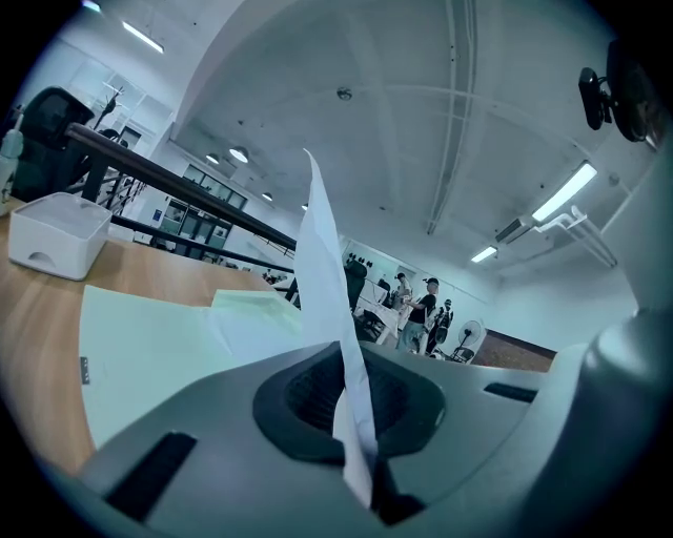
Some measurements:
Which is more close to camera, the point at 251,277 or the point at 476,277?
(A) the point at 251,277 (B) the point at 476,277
(A) the point at 251,277
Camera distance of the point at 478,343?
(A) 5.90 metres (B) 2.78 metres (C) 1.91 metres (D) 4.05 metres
(D) 4.05 metres
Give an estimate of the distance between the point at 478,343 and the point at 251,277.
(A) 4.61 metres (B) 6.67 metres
(B) 6.67 metres
